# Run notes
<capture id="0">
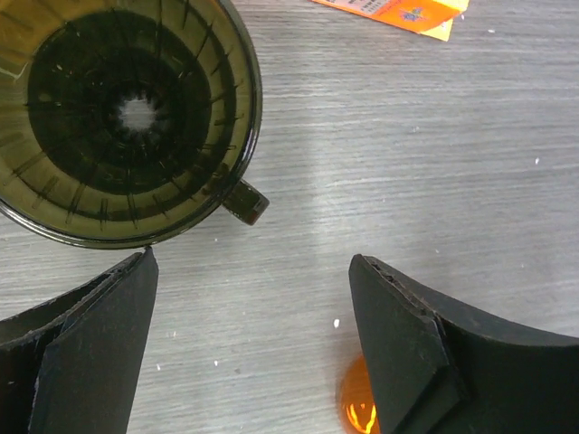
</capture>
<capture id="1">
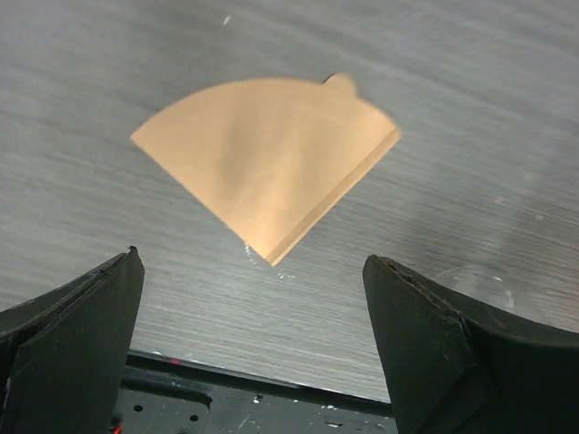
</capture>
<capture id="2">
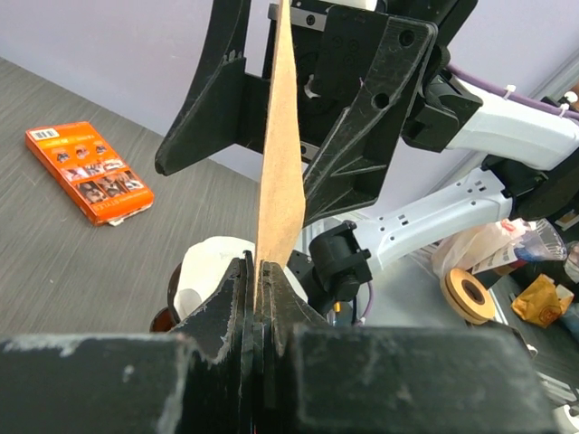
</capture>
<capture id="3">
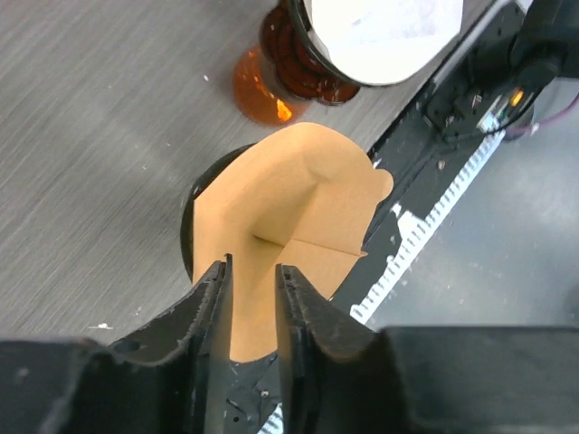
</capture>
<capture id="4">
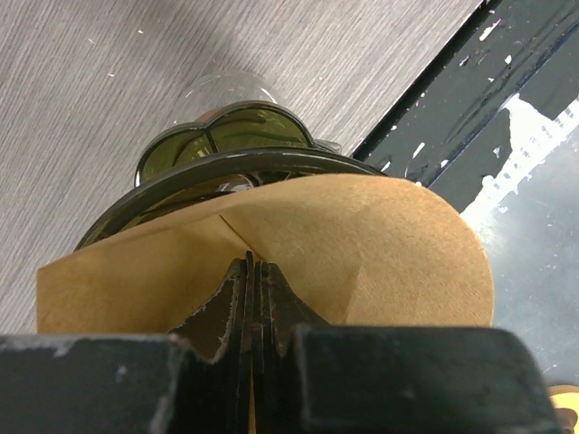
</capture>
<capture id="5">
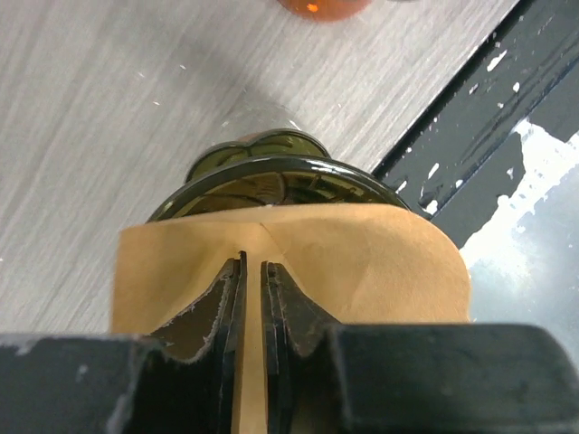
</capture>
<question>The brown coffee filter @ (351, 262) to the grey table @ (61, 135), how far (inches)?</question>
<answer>approx. 11.0 inches</answer>
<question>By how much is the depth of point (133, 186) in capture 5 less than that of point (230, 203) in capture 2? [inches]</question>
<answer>14.9 inches</answer>
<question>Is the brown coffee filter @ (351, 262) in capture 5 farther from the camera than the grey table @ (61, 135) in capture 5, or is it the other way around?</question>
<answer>the grey table</answer>
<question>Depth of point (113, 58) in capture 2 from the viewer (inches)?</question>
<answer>approx. 26.2 inches</answer>
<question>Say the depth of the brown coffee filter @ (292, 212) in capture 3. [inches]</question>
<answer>approx. 7.6 inches</answer>
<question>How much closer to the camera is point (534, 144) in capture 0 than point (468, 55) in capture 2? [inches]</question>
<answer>15.8 inches</answer>
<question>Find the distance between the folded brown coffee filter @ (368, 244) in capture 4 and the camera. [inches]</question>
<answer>approx. 4.5 inches</answer>
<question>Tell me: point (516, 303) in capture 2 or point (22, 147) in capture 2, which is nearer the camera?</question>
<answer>point (22, 147) in capture 2</answer>
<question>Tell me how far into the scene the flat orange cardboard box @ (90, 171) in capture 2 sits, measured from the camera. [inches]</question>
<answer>approx. 21.3 inches</answer>
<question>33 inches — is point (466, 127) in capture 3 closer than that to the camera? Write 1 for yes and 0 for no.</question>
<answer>1</answer>
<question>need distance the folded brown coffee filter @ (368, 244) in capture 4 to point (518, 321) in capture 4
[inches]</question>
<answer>approx. 15.8 inches</answer>
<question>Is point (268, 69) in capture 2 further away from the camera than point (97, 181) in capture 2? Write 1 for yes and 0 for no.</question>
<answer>0</answer>
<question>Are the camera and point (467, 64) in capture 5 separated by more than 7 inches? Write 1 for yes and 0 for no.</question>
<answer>1</answer>
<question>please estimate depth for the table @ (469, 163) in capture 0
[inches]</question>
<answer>approx. 10.3 inches</answer>
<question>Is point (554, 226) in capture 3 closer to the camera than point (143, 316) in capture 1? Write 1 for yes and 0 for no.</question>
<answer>0</answer>
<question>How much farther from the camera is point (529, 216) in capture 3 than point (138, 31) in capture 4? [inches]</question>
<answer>12.5 inches</answer>
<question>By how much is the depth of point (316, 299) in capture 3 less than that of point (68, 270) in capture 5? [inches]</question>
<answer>9.7 inches</answer>
